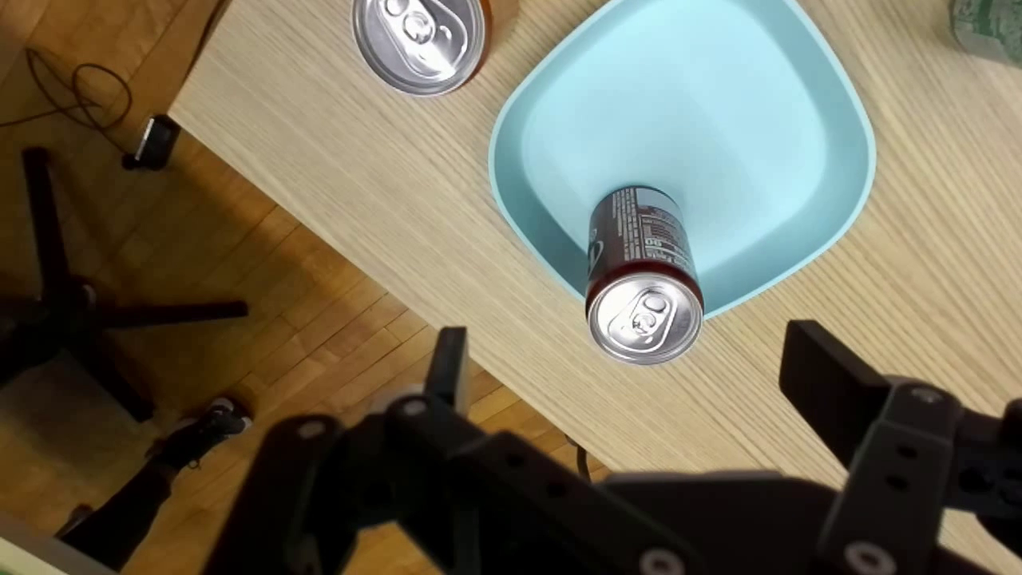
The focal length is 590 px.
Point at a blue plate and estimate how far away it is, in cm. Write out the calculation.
Pixel: (702, 104)
Opposite edges: (539, 259), (826, 44)
Span in the image = √((826 - 539)² + (259 - 44)²) = 359 px
Actual span ≈ 18.1 cm
Depth = focal length · actual span / span in the image = 590 · 18.1 / 359 = 29.7 cm
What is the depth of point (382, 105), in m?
0.348
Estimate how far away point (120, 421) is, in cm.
159.8
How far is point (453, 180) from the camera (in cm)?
36.6
